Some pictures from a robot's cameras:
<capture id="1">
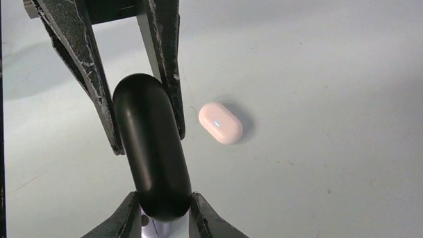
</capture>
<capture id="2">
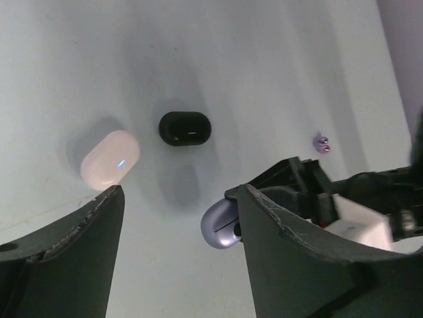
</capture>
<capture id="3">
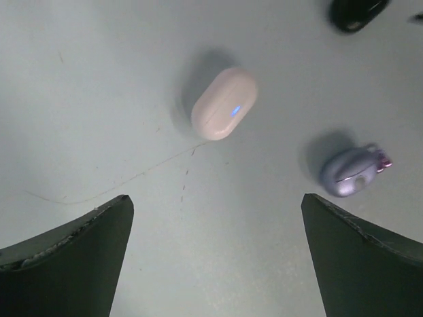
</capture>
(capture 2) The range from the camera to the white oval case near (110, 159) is 11.0 in.
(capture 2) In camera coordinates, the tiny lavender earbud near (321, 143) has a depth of 19.0 in.
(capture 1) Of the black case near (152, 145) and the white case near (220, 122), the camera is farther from the white case.
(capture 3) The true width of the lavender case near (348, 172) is 1.8 in.
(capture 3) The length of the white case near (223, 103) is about 2.6 in.
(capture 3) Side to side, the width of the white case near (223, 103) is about 1.5 in.
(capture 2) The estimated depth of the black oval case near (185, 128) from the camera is 12.9 in.
